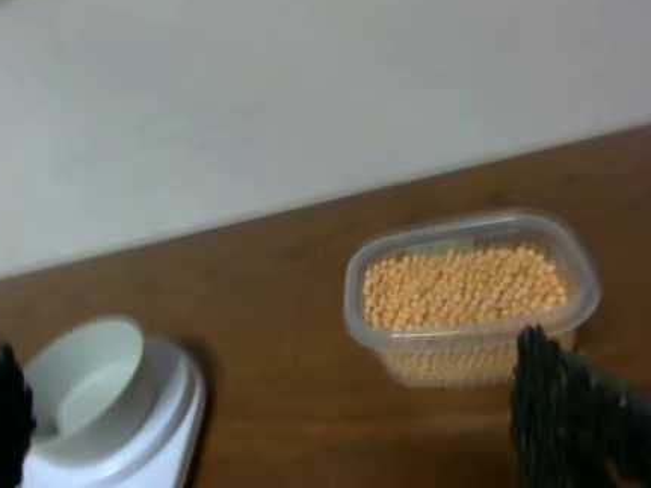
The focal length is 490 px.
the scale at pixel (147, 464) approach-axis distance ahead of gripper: 17.2 cm
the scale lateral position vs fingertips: Left by 8.3 cm
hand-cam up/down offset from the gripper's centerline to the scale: Down by 23.9 cm
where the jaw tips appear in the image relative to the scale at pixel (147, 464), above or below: Above
